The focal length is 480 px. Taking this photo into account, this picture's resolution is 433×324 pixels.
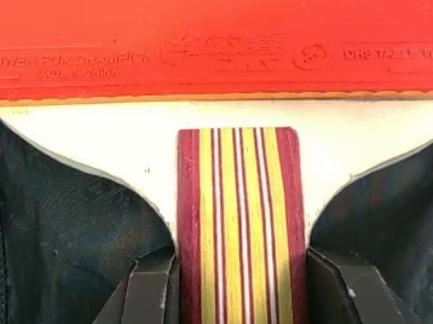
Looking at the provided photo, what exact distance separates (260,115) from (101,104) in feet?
0.113

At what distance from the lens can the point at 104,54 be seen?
0.106 meters

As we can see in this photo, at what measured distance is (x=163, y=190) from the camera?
3.75 inches

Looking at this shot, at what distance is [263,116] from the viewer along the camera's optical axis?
0.103 meters

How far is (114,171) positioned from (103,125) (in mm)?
11

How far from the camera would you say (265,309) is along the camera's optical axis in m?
0.082

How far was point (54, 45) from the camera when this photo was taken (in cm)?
10.6

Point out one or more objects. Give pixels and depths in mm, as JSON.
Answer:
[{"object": "paddle", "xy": [238, 7], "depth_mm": 110}]

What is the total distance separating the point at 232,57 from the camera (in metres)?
0.107

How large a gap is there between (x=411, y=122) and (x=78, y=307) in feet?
0.273

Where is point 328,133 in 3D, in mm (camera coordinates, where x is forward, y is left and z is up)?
(103, -23, 6)

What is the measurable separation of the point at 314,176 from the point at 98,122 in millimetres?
47

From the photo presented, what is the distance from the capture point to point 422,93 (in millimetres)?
109

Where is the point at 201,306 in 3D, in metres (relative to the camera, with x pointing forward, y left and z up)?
(0.082, 0.003, -0.025)

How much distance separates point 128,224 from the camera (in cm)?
10.6
